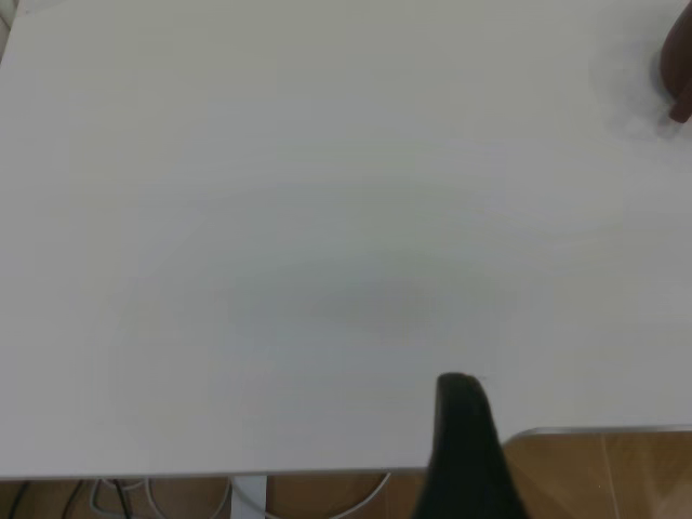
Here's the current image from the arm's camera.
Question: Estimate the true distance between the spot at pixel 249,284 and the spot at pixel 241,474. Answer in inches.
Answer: 5

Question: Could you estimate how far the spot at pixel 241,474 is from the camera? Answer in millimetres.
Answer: 450

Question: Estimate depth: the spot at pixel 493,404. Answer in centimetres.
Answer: 46

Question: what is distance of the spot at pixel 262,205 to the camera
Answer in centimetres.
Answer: 53

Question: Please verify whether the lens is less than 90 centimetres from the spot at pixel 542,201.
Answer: yes

